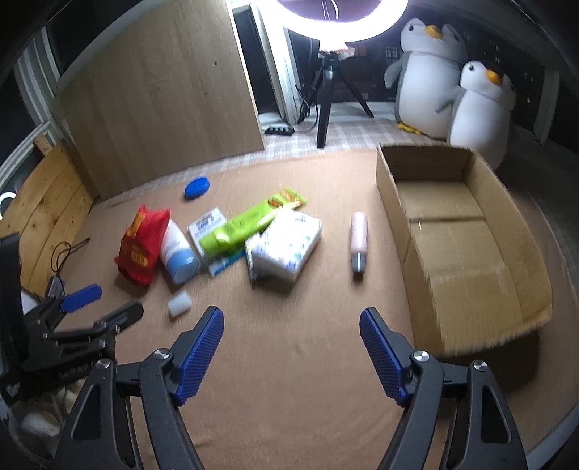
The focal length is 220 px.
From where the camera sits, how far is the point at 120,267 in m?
0.275

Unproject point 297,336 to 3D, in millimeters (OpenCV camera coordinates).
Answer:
(7, 85, 213)

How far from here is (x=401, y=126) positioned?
0.390m

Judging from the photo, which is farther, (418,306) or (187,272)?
(187,272)

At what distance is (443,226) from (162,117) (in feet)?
1.799

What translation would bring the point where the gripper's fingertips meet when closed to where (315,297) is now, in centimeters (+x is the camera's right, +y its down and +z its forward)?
(2.5, 1.2, 10.3)

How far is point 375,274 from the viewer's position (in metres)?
0.232

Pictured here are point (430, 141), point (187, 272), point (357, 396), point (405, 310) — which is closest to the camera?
point (357, 396)

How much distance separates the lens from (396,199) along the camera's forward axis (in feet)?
0.687

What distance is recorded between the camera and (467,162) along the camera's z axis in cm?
24.5

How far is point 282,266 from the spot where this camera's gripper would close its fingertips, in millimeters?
100

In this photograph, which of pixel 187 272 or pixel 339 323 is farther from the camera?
pixel 187 272

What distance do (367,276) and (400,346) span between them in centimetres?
16.2

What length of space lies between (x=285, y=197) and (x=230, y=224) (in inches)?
3.50

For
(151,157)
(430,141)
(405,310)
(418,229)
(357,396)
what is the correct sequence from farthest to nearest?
(151,157)
(430,141)
(418,229)
(405,310)
(357,396)

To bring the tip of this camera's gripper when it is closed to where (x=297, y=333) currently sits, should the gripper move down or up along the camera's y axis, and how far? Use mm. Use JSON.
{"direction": "down", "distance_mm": 46}

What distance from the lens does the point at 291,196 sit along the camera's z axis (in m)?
0.320

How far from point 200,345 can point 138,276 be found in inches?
9.97

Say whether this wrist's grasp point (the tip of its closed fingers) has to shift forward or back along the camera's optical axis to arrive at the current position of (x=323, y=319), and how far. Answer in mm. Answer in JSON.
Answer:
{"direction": "forward", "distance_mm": 88}

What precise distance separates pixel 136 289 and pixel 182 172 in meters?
0.288

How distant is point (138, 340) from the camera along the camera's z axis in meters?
0.239

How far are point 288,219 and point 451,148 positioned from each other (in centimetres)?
26.4

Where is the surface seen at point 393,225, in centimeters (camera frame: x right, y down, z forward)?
(11.9, -3.0, 24.0)

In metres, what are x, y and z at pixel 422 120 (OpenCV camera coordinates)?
(0.266, -0.265, 0.338)

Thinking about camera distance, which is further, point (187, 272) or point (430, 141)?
point (430, 141)

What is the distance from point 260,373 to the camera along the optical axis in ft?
0.649

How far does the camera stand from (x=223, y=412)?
17.8 cm
